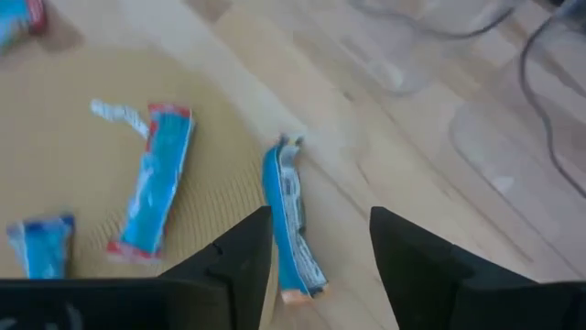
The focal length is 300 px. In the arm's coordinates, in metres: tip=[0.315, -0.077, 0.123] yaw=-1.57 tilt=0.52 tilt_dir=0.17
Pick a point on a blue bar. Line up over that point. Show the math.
Blue bar: at (291, 219)
Spot straight below the gripper: (323, 214)
Error right in the picture ~ -0.023 m
Error up in the picture ~ -0.004 m
Picture right, in the arm's axes = (cos(yaw), sin(yaw)) = (cos(-1.57), sin(-1.57)) = (0.001, -1.000)
Picture up, in the arm's axes = (-sin(yaw), cos(yaw)) = (1.000, 0.001)
Move = error right * picture right + error up * picture up = -0.023 * (0.001, -1.000) + (-0.004) * (1.000, 0.001) = (-0.004, 0.023) m
Target = tip + move = (0.315, -0.077) + (-0.004, 0.023) = (0.311, -0.054) m
Distance to move = sqrt((-0.004)**2 + 0.023**2) = 0.023 m
Lined up before moving (within 0.02 m)? 0.023 >= 0.02, so no
